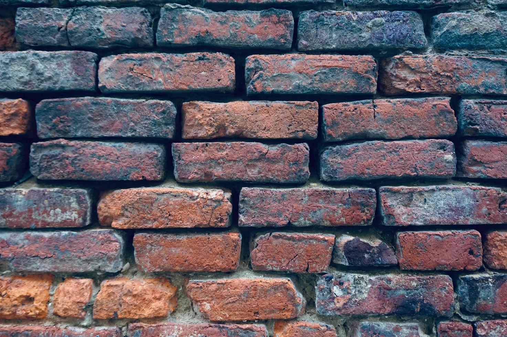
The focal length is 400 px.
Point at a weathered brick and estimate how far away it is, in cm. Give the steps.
Location: (105, 117)
Edge pixels: (36, 117), (175, 118)
Apparent size = √((175 − 36)² + (118 − 117)²) = 139 px
Actual size ≈ 22.0 cm
Depth = focal length × actual size ÷ apparent size = 400 × 22.0 ÷ 139 = 63.3 cm
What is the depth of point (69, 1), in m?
0.637
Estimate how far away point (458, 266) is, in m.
0.628
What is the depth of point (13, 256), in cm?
62.4
